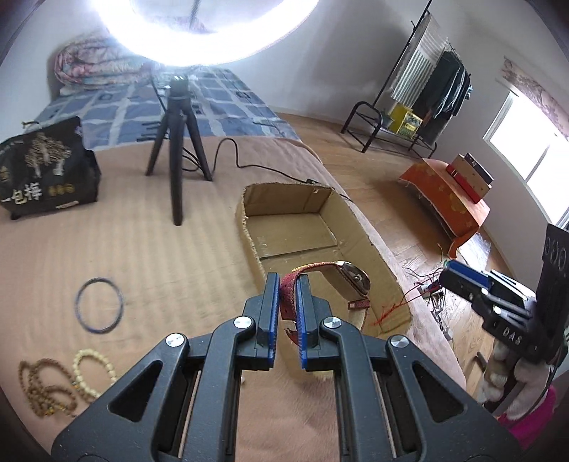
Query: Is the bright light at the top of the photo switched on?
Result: Yes, the light is glowing brightly.
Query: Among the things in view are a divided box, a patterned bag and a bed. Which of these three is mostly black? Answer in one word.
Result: Bag
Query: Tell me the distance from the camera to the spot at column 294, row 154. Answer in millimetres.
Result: approximately 532mm
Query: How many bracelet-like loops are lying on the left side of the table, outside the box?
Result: Three loops
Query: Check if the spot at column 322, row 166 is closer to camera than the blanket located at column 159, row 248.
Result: no
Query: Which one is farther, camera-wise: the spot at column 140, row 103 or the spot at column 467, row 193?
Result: the spot at column 467, row 193
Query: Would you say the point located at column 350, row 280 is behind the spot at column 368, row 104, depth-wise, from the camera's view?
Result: no
